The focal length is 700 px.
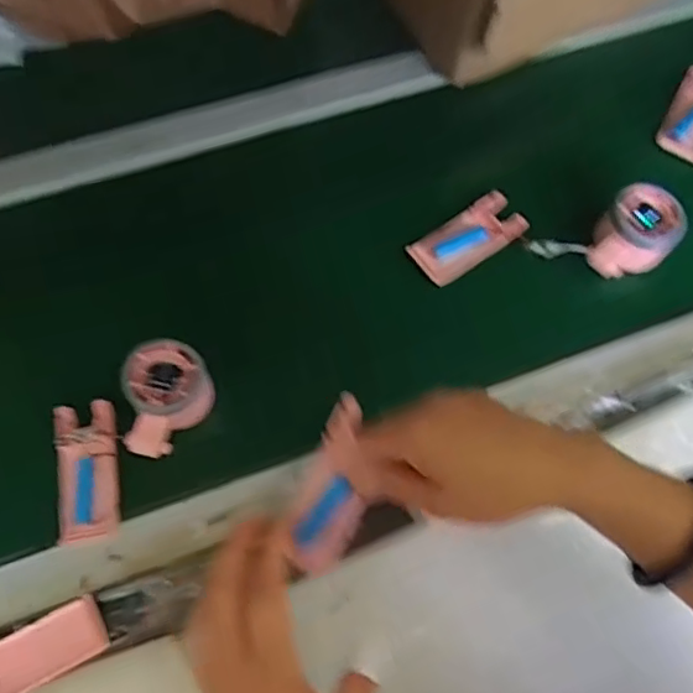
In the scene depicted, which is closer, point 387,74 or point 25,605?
point 25,605

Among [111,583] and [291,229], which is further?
[291,229]

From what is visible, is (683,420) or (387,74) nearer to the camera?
(683,420)

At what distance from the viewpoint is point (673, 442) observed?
0.56m

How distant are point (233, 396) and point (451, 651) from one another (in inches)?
15.40

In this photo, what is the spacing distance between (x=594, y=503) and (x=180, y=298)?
55.0cm

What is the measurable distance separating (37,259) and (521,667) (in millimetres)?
899

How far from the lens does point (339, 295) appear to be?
0.76 metres

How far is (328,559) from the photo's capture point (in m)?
0.42

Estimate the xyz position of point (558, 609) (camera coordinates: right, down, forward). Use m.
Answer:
(0.156, 0.193, 0.513)

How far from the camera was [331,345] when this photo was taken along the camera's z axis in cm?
77.4

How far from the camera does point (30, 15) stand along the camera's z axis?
62.2cm

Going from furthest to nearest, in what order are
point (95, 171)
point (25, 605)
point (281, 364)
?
1. point (281, 364)
2. point (95, 171)
3. point (25, 605)

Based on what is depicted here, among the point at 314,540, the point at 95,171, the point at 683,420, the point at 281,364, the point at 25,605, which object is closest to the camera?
the point at 314,540

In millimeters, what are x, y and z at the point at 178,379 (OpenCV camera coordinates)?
(-125, 24, 518)

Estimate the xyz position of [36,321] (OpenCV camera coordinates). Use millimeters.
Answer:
(-455, -37, 1023)

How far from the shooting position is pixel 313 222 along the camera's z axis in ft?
2.45

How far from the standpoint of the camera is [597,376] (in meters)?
0.58

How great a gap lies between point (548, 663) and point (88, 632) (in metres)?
0.33

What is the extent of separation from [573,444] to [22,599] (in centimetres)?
39.5

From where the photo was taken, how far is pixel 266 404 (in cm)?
79.6

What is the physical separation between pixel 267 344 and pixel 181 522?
11.70 inches

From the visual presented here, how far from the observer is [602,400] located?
57.3cm
